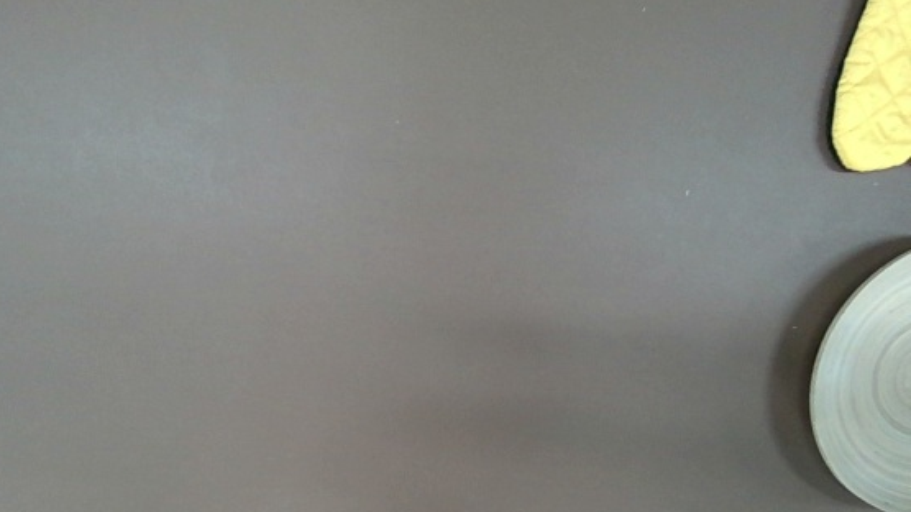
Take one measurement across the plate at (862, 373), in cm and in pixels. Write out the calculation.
True size ≈ 23.7 cm
Edge pixels: (860, 286), (860, 498)
Size in the image = 498 - 286 = 212 px
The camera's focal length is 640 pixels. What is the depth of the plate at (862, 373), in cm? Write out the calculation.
Depth = focal length · true size / size in the image = 640 · 23.7 / 212 = 71.5 cm
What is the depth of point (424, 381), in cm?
66.3
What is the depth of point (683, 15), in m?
0.606
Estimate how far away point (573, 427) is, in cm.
67.9
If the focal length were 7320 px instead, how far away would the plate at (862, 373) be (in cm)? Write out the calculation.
Depth = focal length · true size / size in the image = 7320 · 23.7 / 212 = 818.3 cm
